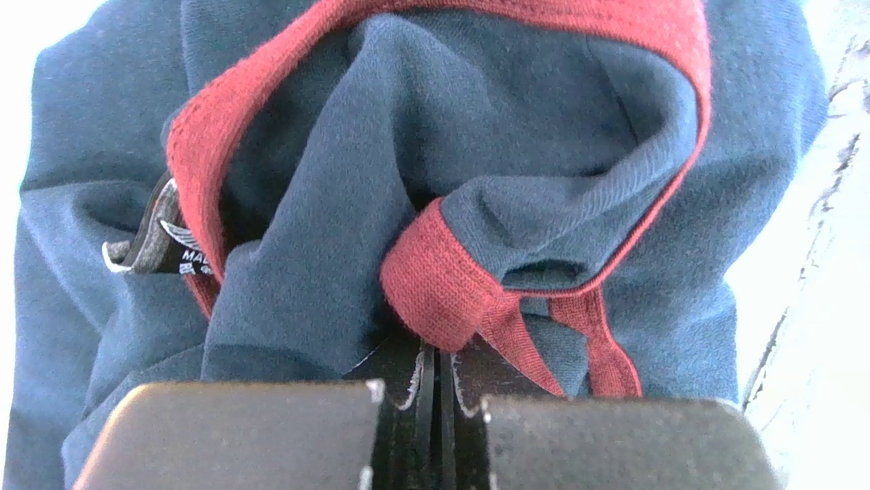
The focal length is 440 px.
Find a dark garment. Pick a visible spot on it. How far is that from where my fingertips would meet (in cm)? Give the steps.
Where the fingertips would meet: at (439, 305), depth: about 14.9 cm
Dark garment: at (463, 155), depth: about 10.1 cm
Forward = object depth - fingertip depth = 10.1 - 14.9 = -4.8 cm
Right of the fingertips: about 0.6 cm
Down from the fingertips: about -4.0 cm
Distance = sqrt(forward^2 + right^2 + down^2) = sqrt((-4.8)^2 + 0.6^2 + (-4.0)^2) = 6.3 cm
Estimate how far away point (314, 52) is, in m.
0.102
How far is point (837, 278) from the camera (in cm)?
27.1
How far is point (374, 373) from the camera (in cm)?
8.1
